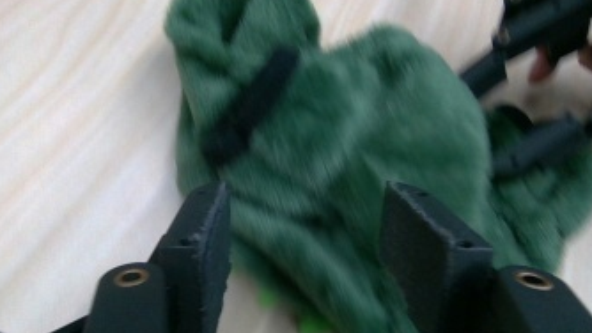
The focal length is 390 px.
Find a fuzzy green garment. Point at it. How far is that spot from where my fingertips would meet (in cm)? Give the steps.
Where the fingertips would meet: pixel (305, 213), depth ~ 11.4 cm
Fuzzy green garment: pixel (378, 121), depth ~ 15.6 cm
Forward = object depth - fingertip depth = 15.6 - 11.4 = 4.2 cm
Right of the fingertips ~ 3.3 cm
Down from the fingertips ~ -3.4 cm
Straight-line distance = sqrt(forward**2 + right**2 + down**2) = sqrt(4.2**2 + 3.3**2 + (-3.4)**2) = 6.3 cm
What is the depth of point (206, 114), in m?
0.161
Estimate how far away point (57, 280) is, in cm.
15.7
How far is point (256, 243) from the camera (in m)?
0.157
